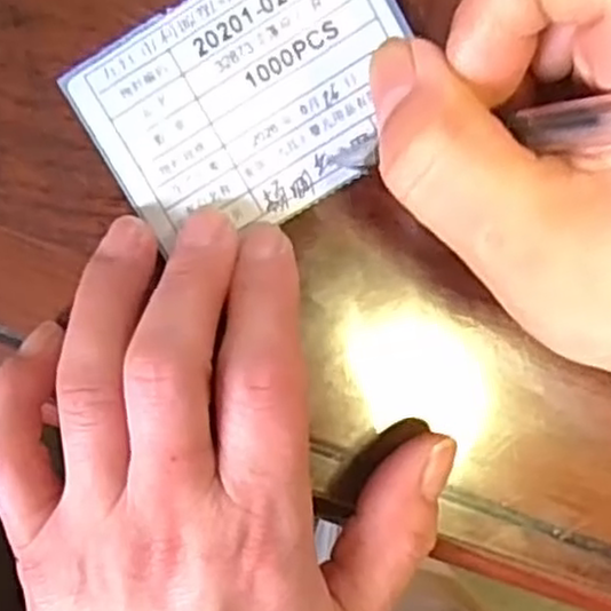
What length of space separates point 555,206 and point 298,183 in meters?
0.073

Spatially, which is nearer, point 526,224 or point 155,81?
point 526,224

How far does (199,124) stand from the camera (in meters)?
0.217

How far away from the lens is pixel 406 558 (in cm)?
21.3

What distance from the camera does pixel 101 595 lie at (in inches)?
7.56

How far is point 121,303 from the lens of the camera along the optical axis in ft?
0.642

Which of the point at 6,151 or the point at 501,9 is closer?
the point at 501,9

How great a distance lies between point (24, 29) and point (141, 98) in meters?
0.036

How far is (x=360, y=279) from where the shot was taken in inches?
9.08

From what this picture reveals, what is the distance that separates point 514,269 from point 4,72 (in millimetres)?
138

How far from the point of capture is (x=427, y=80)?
7.00 inches

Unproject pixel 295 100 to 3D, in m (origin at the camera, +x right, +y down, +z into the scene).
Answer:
(-0.004, -0.053, 0.221)

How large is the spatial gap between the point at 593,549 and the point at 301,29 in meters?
0.167

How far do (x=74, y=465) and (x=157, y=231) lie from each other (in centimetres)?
6.6

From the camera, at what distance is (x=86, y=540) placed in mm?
193

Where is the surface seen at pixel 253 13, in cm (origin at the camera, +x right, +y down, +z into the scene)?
(-1.5, -7.4, 21.8)

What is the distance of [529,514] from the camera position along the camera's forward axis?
241mm

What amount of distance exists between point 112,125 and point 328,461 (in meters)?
0.109

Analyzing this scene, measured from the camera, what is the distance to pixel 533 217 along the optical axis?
173mm

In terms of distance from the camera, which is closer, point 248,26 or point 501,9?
point 501,9

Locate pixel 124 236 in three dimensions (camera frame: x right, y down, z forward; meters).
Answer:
(-0.048, -0.018, 0.209)
